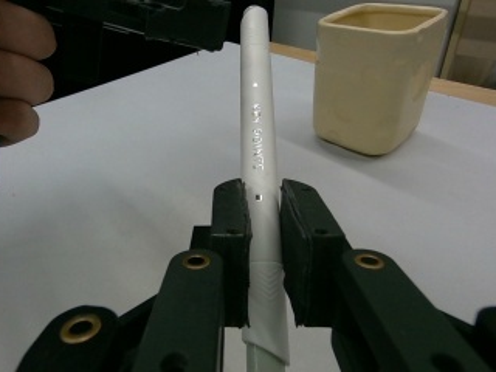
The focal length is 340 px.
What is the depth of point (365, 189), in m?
0.272
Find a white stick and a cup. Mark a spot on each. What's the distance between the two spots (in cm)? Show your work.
White stick: pixel (265, 335), depth ≈ 7.7 cm
Cup: pixel (378, 39), depth ≈ 24.0 cm
Gap in the image plane ≈ 17.0 cm
Depth gap = 24.0 − 7.7 = 16.3 cm
Total distance = √(gap in the image plane² + depth gap²) = √(17.0² + 16.3²) = 23.6 cm
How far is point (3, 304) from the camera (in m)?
0.219
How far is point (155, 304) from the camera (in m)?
0.055
